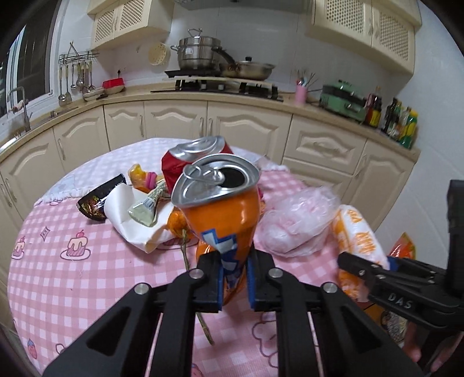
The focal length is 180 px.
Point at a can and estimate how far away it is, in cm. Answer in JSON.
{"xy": [186, 153], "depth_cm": 18.4}
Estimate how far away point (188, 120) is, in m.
0.862
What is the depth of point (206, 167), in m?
0.093
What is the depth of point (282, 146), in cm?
83.2
